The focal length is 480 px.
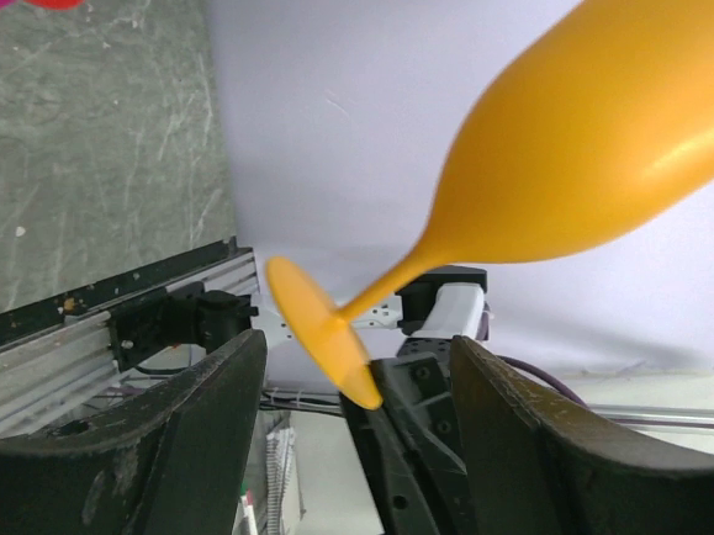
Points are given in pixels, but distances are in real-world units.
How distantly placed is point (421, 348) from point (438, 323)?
7.8 centimetres

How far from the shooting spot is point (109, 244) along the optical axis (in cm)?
58.4

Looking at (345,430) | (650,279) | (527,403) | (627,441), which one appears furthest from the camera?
(345,430)

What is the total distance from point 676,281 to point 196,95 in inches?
33.70

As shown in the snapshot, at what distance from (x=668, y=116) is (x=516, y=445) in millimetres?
113

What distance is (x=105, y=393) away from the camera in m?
0.572

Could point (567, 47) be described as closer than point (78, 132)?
Yes

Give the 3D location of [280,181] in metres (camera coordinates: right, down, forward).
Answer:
(-0.141, -0.158, 0.890)

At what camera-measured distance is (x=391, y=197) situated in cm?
85.4

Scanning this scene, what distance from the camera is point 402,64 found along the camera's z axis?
793mm

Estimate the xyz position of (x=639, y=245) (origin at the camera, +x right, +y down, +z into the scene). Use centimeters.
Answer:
(47.1, -3.6, 79.6)

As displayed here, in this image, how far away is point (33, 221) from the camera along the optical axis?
48.5cm

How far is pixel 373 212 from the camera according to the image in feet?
2.848

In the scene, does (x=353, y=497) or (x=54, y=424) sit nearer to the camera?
(x=54, y=424)

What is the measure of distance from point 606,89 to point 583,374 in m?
0.852

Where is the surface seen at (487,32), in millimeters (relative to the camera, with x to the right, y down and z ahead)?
(206, -371, 753)

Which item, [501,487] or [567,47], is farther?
[567,47]

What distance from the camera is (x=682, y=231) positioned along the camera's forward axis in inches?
30.66

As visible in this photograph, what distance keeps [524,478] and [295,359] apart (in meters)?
0.916

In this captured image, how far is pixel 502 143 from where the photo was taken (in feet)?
0.521

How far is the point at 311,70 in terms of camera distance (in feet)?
2.716

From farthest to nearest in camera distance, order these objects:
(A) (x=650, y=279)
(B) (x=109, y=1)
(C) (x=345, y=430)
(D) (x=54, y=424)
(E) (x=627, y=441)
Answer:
(C) (x=345, y=430) → (A) (x=650, y=279) → (B) (x=109, y=1) → (D) (x=54, y=424) → (E) (x=627, y=441)

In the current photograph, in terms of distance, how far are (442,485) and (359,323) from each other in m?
0.417
